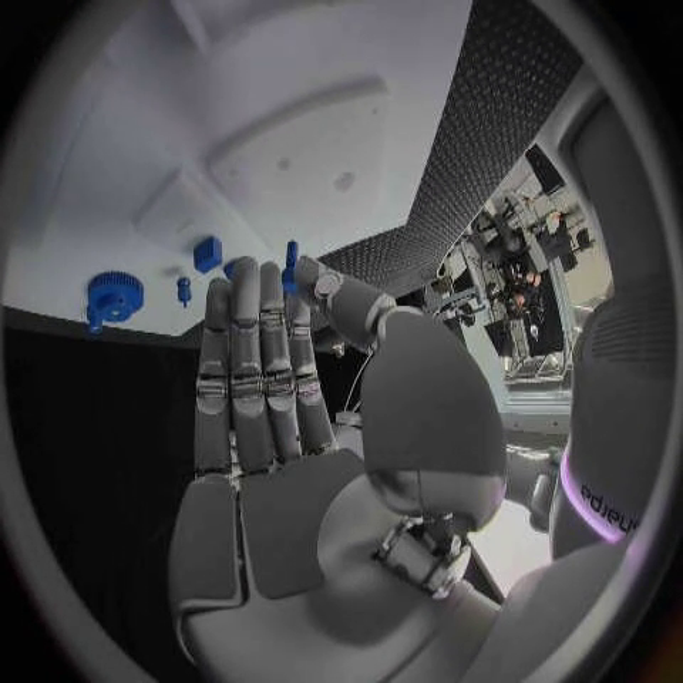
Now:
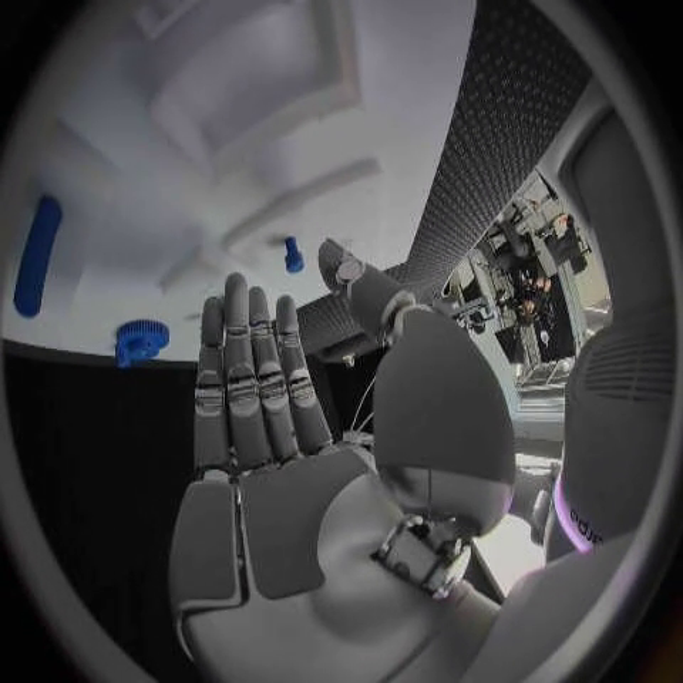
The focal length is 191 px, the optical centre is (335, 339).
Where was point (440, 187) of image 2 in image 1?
[447, 135]
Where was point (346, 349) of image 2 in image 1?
[335, 337]
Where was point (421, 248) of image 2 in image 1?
[420, 214]
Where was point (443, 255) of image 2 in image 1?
[442, 225]
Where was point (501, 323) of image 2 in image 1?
[491, 316]
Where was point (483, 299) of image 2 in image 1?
[474, 289]
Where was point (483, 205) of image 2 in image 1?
[486, 169]
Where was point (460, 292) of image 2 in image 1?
[450, 283]
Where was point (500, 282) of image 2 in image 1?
[490, 275]
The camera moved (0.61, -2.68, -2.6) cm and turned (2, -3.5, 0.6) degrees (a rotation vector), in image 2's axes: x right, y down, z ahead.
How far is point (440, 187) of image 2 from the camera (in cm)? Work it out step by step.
In image 1: (447, 135)
Lens distortion: too large to triangulate
Depth by eye ~ 13.3 cm
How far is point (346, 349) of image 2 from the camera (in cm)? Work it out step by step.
In image 1: (335, 337)
Lens distortion: small
Corrected for the turn = (335, 337) rotated by (-2, 3.5, -0.6) degrees = (347, 344)
Parallax in y = 344 - 349 = -5 px, too small to triangulate
Depth by eye ~ 144.4 cm
